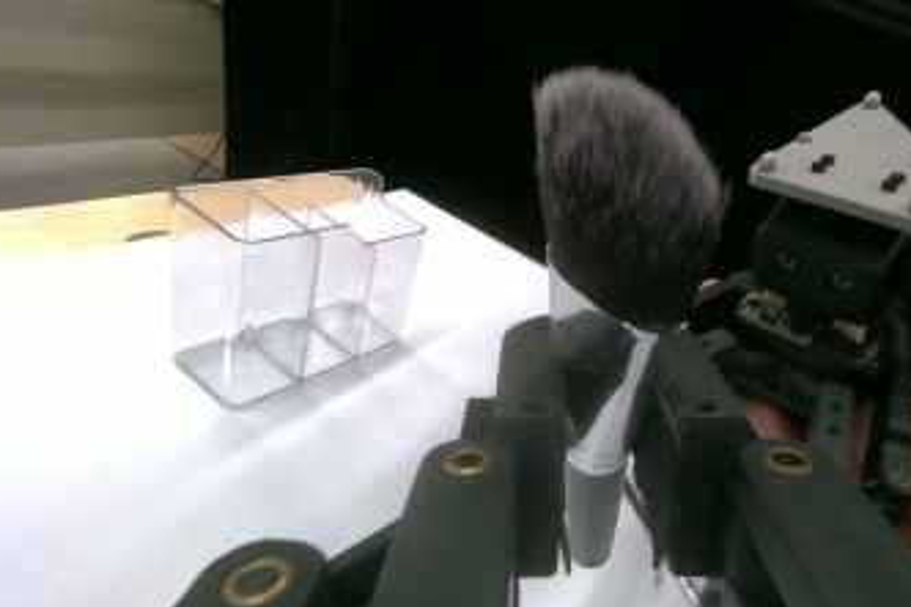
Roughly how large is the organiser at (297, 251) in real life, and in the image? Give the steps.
True size ≈ 12.9 cm
Edges: (175, 290), (411, 285)
Size in the image = √((411 − 175)² + (290 − 285)²) = 236 px
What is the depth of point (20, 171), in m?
1.431
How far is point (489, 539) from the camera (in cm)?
5.7
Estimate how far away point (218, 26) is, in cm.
146.7
